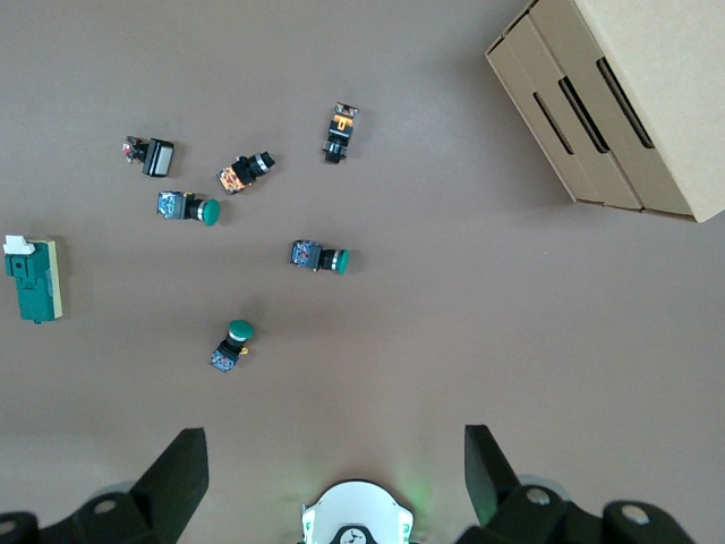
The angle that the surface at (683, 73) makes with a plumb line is 90°.
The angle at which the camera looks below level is 77°.
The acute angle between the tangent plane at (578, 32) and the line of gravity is 0°.
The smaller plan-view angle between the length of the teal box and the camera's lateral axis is 88°.
